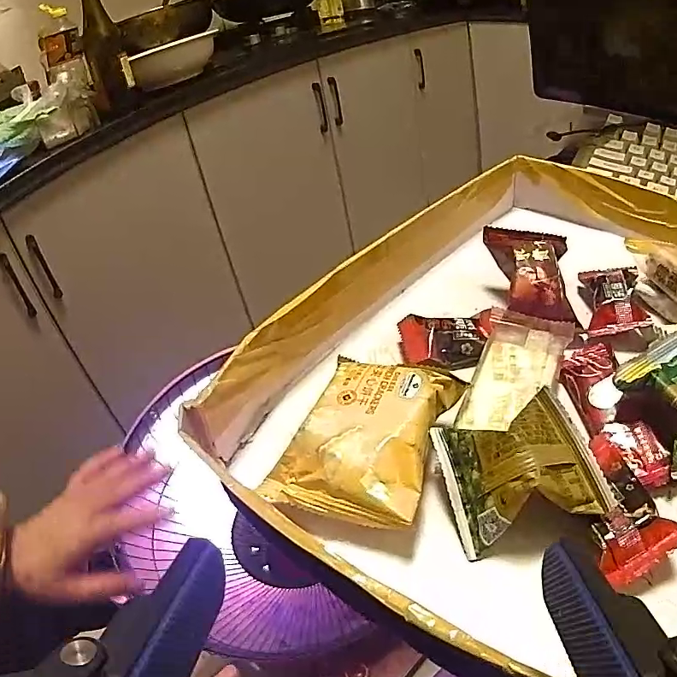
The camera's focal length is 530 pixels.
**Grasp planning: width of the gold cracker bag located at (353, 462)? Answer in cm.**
4.9

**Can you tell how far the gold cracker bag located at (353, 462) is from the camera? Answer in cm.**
19.4

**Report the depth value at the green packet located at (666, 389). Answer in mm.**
197

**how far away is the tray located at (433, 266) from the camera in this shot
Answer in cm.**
32.5

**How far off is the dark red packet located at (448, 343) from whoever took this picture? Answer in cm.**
25.7

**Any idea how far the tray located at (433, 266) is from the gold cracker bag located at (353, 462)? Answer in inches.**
6.9

